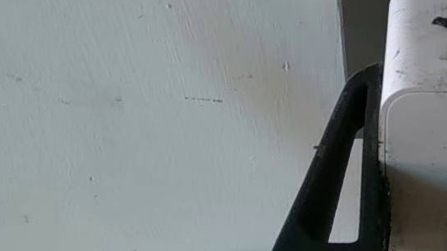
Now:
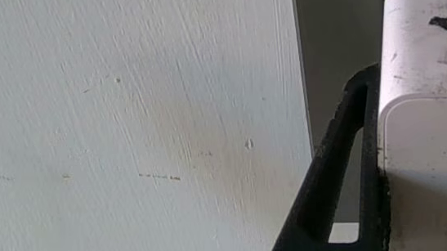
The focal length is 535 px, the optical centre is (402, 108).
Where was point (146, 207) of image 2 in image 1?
[190, 129]
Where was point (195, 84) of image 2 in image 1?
[239, 9]
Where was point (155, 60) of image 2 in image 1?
out of view
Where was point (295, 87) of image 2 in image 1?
[329, 10]
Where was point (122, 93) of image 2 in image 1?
[173, 18]
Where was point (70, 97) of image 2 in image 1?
[125, 22]
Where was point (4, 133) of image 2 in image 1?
[64, 58]
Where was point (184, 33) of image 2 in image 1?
out of view
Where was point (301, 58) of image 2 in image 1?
out of view
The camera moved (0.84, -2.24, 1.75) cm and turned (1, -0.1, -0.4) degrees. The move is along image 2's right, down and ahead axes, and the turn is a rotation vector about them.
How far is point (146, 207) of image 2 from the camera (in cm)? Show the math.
Match in image 1: (190, 129)
Lens distortion: small
Without the rotation = (190, 129) rotated by (-1, 0.1, 0.4) degrees = (191, 137)
Shift in y = 137 − 207 = -70 px
Pixels from centre = 137 − 108 = 29 px
Depth = (focal length × move down − pixels from centre × move ahead) ÷ shift = (535 × (-2.24) − 29 × 1.75) ÷ (-70) = (-1198.4 − 50.75) ÷ (-70) = -1249.15 ÷ (-70) = 17.8 cm
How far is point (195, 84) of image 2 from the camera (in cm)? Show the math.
Match in image 1: (239, 9)
Lens distortion: small
Without the rotation = (239, 9) rotated by (-1, 0.1, 0.4) degrees = (241, 18)
Shift in y = 18 − 84 = -66 px
Pixels from centre = 18 − 108 = -90 px
Depth = (focal length × move down − pixels from centre × move ahead) ÷ shift = (535 × (-2.24) − (-90) × 1.75) ÷ (-66) = (-1198.4 − (-157.5)) ÷ (-66) = -1040.9 ÷ (-66) = 15.8 cm
